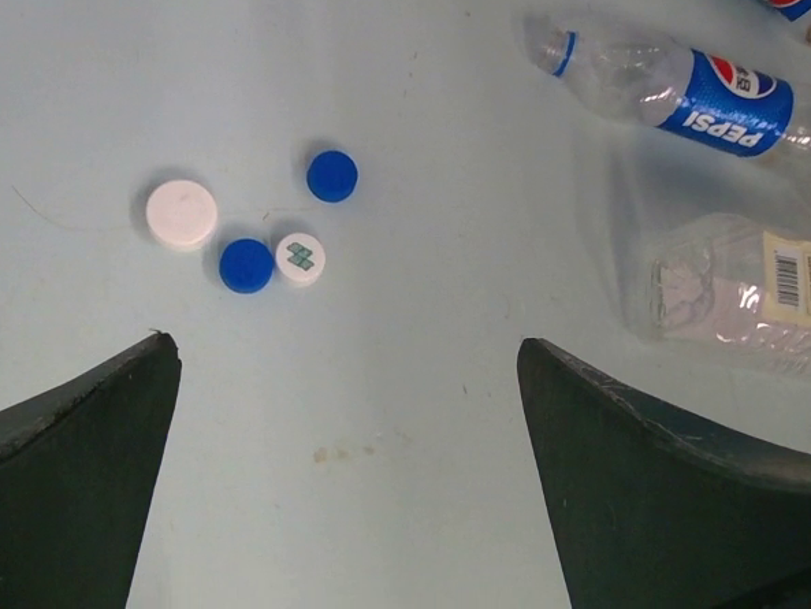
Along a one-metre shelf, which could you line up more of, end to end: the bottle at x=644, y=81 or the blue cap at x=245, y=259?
The blue cap
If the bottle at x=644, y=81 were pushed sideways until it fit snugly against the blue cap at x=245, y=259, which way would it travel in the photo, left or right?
Left
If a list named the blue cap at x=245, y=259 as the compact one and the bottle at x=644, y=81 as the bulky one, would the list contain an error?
No
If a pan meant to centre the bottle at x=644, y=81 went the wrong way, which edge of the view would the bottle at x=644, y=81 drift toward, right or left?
Right
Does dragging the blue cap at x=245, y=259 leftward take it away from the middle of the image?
Yes
